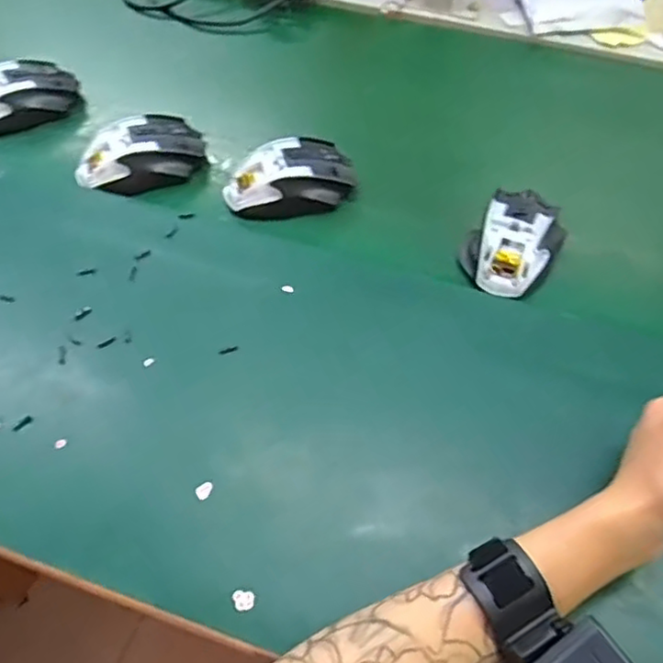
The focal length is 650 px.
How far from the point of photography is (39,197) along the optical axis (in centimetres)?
59.8

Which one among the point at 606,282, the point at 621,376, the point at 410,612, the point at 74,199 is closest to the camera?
the point at 410,612

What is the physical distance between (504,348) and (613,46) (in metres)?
0.449

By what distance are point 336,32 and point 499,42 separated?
203 millimetres

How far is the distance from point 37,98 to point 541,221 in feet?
1.681

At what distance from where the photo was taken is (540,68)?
728 millimetres

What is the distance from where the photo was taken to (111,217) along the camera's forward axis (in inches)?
22.95

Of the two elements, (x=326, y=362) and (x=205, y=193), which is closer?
(x=326, y=362)

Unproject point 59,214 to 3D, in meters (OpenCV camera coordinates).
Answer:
(-0.236, -0.103, 0.585)

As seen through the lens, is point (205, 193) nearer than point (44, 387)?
No

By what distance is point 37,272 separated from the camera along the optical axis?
1.796 feet

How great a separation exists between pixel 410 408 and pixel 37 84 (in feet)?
1.663

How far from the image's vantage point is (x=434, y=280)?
0.529m

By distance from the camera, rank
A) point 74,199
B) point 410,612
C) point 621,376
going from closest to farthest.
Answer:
point 410,612 < point 621,376 < point 74,199

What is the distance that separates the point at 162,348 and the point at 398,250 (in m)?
0.211

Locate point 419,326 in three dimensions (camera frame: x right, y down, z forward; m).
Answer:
(0.069, -0.004, 0.499)

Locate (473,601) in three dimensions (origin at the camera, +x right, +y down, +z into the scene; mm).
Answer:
(73, 136, 324)

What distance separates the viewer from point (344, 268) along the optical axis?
53.9cm

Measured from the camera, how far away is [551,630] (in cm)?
31.9

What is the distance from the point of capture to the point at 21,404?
0.475 meters

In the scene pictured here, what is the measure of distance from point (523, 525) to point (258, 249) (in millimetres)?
307

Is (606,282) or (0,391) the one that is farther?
(606,282)

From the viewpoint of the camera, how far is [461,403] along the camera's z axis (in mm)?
467
